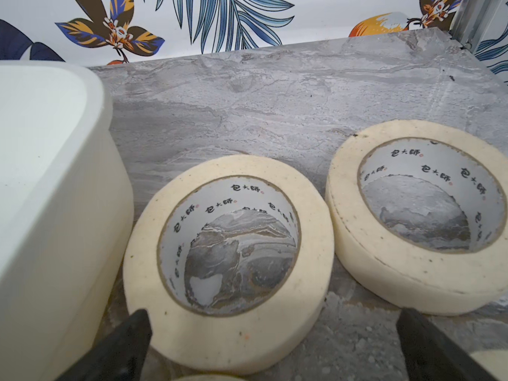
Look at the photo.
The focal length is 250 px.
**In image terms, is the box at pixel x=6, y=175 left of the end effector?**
Yes.

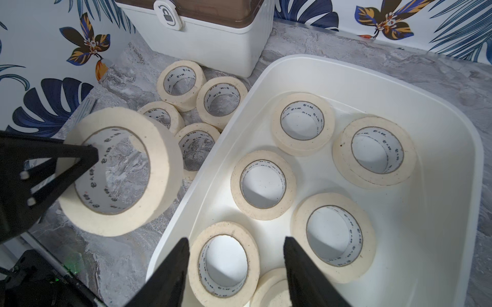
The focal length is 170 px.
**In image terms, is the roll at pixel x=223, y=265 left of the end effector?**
Yes.

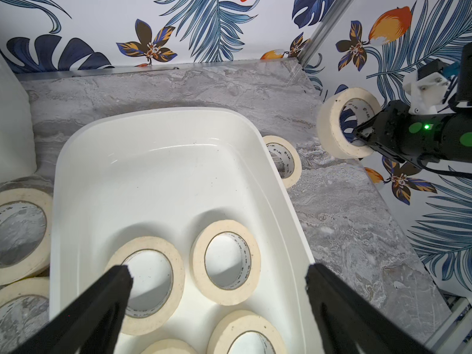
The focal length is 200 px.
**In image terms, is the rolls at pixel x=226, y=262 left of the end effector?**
No.

